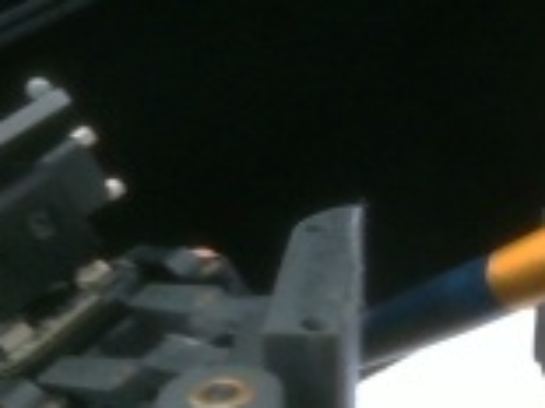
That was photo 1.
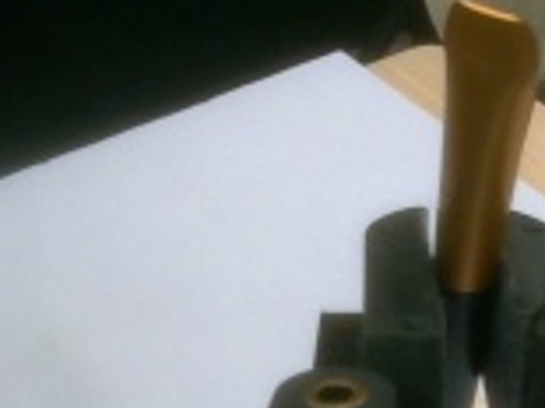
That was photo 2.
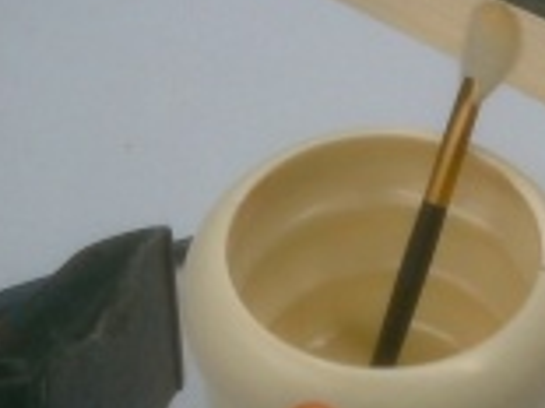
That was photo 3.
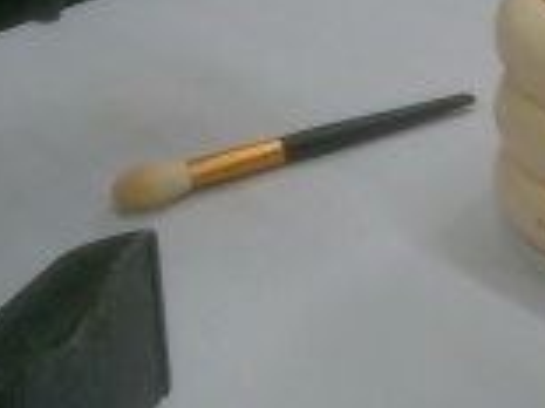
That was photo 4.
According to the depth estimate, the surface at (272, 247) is 0.327 m from the camera.
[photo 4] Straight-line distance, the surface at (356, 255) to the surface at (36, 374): 0.251 m.
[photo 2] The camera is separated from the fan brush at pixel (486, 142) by 0.083 m.
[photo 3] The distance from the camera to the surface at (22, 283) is 0.307 m.
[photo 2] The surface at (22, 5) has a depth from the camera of 0.811 m.
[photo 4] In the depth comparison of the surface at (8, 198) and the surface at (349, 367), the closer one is the surface at (349, 367).
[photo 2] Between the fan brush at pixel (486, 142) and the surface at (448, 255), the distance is 0.016 m.
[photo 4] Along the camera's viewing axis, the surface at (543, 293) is 0.277 m out.
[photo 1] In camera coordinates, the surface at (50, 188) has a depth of 0.231 m.
